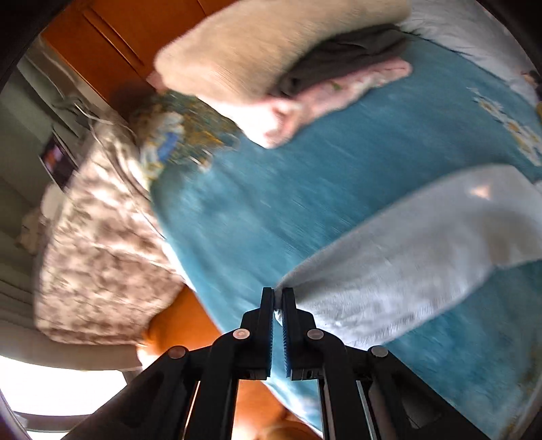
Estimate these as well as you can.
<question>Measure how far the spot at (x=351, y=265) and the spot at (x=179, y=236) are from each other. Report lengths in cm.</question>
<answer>16.6 centimetres</answer>
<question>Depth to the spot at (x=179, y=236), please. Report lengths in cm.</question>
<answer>20.1 centimetres</answer>
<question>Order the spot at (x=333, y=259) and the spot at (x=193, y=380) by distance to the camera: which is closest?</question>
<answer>The spot at (x=193, y=380)</answer>
